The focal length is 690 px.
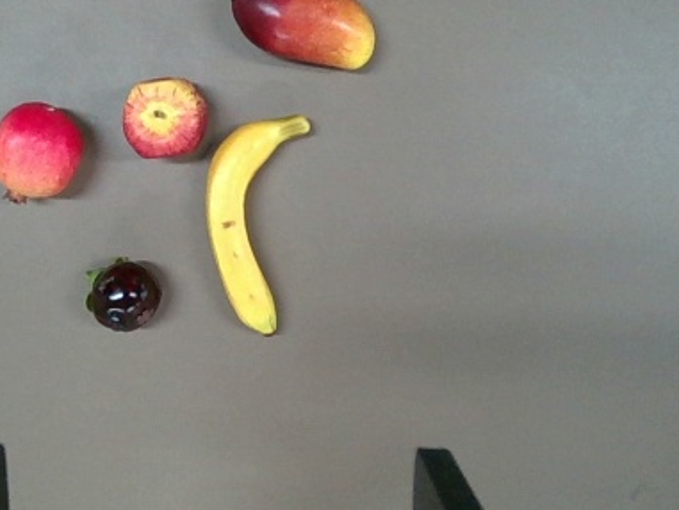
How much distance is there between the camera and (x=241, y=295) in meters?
0.59

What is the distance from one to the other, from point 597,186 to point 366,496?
351 mm

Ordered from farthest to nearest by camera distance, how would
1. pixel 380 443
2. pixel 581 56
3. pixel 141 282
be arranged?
pixel 380 443
pixel 581 56
pixel 141 282

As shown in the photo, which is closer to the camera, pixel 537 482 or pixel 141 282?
pixel 141 282

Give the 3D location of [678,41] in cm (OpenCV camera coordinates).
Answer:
(28.6, -18.2, 61.7)

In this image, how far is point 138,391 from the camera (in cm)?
63.0

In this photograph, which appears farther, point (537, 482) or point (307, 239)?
point (537, 482)

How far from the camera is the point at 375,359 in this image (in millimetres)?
642

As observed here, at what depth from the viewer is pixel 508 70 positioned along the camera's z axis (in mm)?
609

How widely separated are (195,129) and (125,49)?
0.374 feet

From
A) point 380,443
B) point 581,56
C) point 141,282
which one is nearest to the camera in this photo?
point 141,282

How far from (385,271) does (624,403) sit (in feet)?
0.82

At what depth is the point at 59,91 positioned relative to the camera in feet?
1.90

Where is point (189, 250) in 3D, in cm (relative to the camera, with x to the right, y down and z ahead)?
(-13.5, -0.4, 61.3)

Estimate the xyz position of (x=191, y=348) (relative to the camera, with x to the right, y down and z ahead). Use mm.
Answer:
(-136, 86, 627)

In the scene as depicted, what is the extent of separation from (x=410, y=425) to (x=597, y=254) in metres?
0.23

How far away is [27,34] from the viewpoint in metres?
0.57

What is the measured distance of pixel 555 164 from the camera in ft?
2.05

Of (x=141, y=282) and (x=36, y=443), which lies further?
(x=36, y=443)

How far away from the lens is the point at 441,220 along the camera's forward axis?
2.054 feet

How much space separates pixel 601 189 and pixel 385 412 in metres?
0.28

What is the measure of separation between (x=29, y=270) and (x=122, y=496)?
23.2cm

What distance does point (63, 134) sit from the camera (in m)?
0.53
